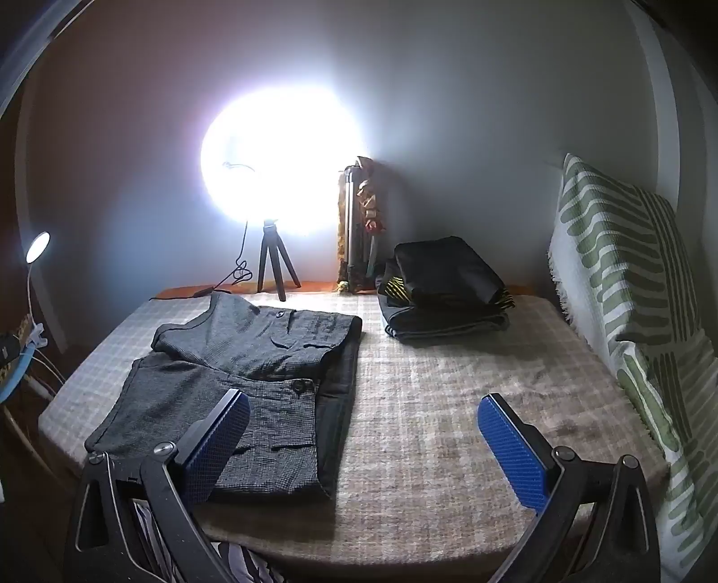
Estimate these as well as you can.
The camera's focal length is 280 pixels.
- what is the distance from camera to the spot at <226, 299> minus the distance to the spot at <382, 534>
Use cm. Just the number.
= 35.1
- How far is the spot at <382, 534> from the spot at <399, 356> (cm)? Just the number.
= 29.2
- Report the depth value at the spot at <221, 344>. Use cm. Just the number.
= 43.6
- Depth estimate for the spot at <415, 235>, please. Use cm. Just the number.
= 66.2
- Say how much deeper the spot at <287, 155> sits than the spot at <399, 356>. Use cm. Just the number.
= 9.4
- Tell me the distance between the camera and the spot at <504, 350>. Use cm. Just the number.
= 45.2
